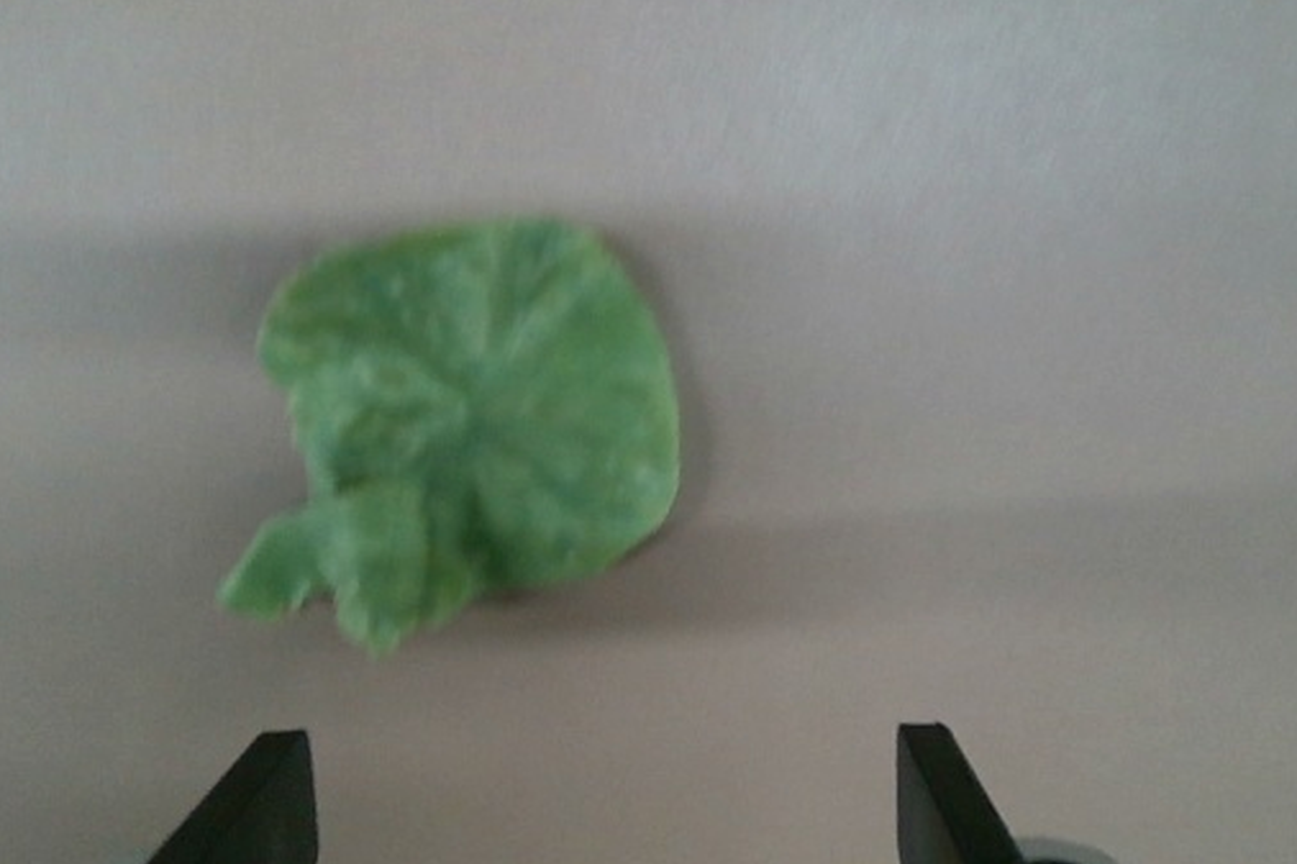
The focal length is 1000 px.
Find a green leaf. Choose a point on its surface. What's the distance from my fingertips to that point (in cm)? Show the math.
Where the fingertips would meet: at (607, 739), depth ≈ 16.4 cm
Green leaf: at (475, 373), depth ≈ 26.4 cm
Ahead = object depth - fingertip depth = 26.4 - 16.4 = 10.0 cm
Right of the fingertips ≈ -4.2 cm
Down from the fingertips ≈ -6.1 cm
Straight-line distance = sqrt(ahead^2 + right^2 + down^2) = sqrt(10.0^2 + (-4.2)^2 + (-6.1)^2) = 12.4 cm
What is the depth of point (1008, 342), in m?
0.261
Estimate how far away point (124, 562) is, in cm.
27.6
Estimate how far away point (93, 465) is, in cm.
27.0
